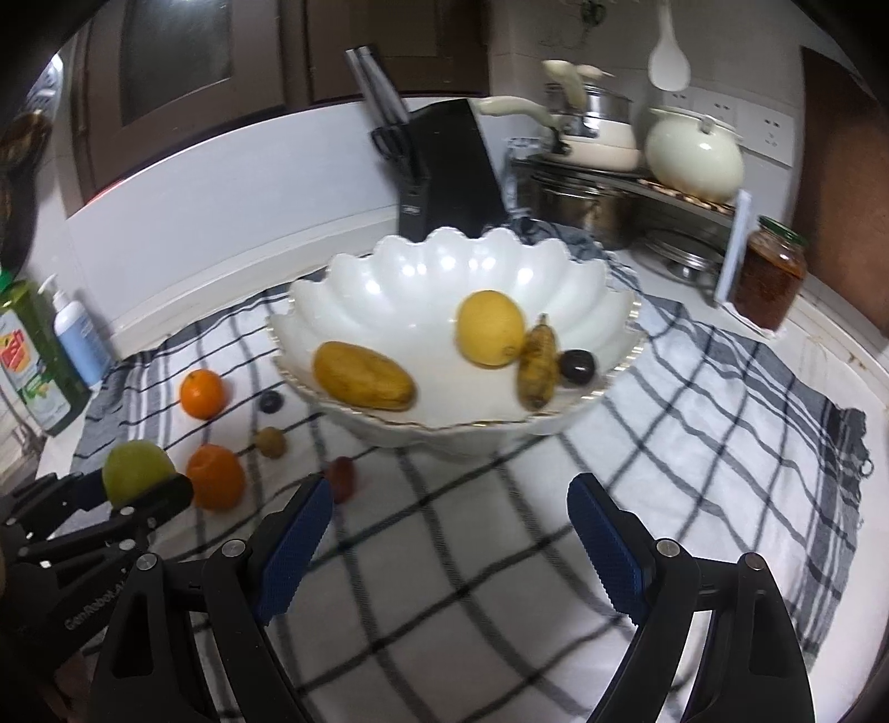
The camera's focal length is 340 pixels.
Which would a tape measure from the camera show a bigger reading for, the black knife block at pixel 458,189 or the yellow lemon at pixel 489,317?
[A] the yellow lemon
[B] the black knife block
[B] the black knife block
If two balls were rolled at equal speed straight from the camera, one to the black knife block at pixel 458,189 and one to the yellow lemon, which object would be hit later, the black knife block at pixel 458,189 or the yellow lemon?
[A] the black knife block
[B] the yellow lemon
[A] the black knife block
